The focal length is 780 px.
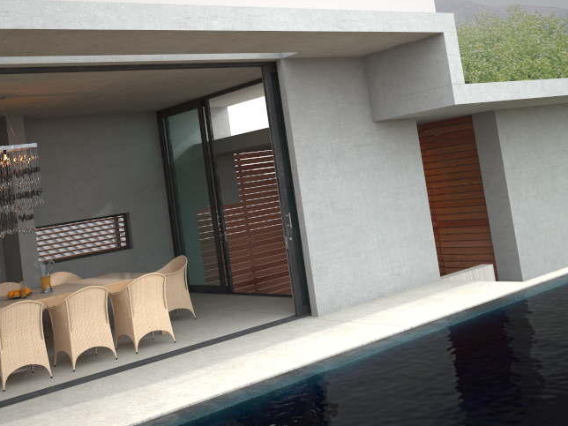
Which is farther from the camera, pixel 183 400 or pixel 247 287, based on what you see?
pixel 247 287

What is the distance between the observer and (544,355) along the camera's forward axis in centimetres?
665

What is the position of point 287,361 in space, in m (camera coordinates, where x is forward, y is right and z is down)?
(7.87, 0.04, 1.42)

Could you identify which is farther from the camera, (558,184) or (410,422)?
(558,184)

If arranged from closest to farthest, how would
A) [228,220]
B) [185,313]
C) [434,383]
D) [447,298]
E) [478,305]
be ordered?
1. [434,383]
2. [478,305]
3. [447,298]
4. [185,313]
5. [228,220]

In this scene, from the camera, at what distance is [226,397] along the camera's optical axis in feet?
22.8

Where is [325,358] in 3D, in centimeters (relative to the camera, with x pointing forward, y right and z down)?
(781, 40, 139)

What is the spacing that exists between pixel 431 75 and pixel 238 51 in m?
2.56

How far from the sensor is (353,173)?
10.4 metres

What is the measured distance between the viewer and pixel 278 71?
9889 mm

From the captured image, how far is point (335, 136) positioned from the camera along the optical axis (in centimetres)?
1027

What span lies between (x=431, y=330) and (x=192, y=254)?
6.33 meters

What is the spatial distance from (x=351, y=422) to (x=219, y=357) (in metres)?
3.00

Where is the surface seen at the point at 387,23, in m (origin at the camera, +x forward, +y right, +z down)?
(8.86, 1.21, -2.20)

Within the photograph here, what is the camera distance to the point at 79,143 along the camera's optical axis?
43.4 ft

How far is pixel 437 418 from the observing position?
5.55m

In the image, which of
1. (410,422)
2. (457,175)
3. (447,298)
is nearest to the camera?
(410,422)

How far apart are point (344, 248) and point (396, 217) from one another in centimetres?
105

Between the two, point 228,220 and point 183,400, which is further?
point 228,220

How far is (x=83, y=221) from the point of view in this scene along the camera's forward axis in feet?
44.0

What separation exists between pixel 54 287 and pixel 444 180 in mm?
6837

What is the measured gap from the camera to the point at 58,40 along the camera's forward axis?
6.94m

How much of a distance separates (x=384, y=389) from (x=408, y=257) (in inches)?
185
